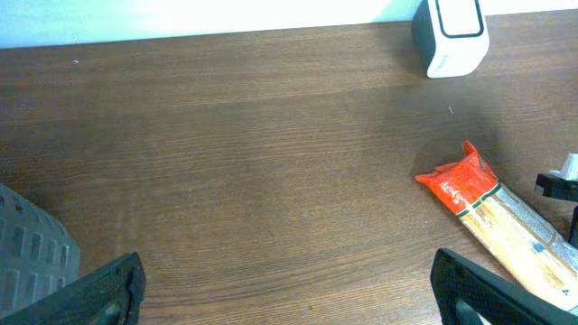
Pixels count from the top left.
**Question:** What distance along the pointing axis separates the jaws from the grey basket @ (39, 248)?
**Answer:** It's 127 millimeters.

**Question:** How far to the left or right of where the gripper is pointing is the grey basket @ (39, 248)?
**Answer:** Looks like 223 millimeters to the left.

